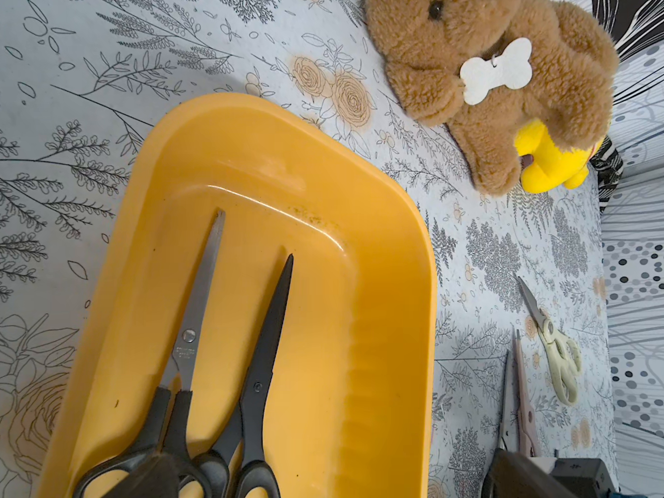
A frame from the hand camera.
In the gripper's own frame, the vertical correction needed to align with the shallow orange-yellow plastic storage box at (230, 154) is 2.4 inches up.
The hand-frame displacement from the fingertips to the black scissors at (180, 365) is 2.8 inches left, 0.9 inches down and 2.6 inches forward.
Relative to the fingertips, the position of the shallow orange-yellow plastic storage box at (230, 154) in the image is higher.
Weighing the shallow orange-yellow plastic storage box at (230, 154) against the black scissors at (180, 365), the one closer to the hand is the black scissors.
